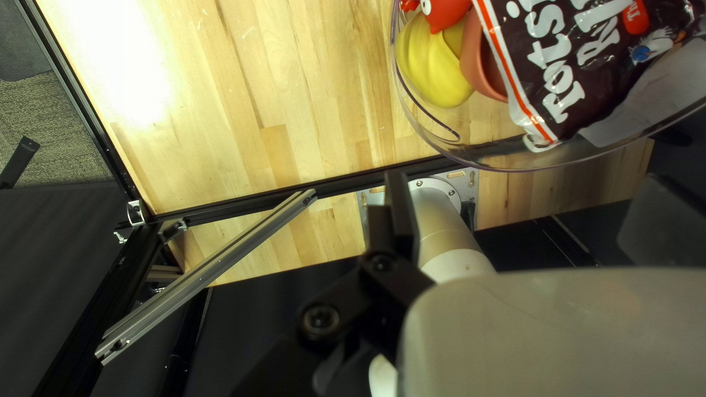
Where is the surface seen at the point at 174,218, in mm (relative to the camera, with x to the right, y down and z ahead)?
(-247, 32, 552)

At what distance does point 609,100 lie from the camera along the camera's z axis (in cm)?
31.2

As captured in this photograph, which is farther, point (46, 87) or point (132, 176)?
point (46, 87)

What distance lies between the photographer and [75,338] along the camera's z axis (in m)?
0.381

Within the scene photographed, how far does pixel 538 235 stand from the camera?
0.893 meters

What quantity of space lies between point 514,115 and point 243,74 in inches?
12.53

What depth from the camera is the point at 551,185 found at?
0.619 metres

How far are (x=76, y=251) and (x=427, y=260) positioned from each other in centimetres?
110.5

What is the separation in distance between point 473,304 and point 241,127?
0.481 metres

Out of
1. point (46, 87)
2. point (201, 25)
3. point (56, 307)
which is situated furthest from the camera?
point (46, 87)

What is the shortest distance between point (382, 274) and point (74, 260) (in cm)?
126.6

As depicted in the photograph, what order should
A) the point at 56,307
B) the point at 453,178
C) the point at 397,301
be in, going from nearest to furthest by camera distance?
the point at 397,301, the point at 453,178, the point at 56,307

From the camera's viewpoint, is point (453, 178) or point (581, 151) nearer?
point (581, 151)

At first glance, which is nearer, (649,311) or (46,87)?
(649,311)

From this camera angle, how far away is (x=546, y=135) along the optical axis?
1.067 ft

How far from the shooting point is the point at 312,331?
0.294 ft

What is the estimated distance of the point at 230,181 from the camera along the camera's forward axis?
0.550 meters

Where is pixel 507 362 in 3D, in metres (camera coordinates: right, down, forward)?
(0.025, 0.027, 0.063)

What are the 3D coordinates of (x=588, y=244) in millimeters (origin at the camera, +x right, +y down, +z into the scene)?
(472, 96, 774)

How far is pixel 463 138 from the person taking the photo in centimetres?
55.4

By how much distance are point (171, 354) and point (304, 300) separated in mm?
283

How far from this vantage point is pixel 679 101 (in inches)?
13.05
